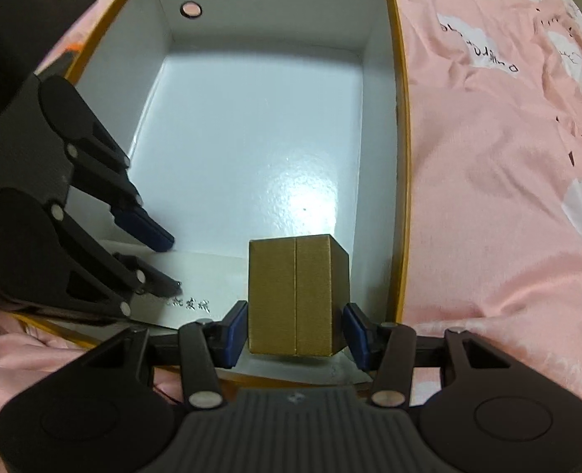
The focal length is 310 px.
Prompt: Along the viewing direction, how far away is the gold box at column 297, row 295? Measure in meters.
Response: 0.127 meters

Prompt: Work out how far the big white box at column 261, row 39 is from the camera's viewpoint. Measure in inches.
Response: 11.2 inches

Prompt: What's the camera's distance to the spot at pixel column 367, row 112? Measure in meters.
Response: 0.256 meters

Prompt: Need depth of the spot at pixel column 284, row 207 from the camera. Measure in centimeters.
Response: 25.3 centimeters

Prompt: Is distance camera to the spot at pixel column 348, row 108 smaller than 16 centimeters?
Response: no

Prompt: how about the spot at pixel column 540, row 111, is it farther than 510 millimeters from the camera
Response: no

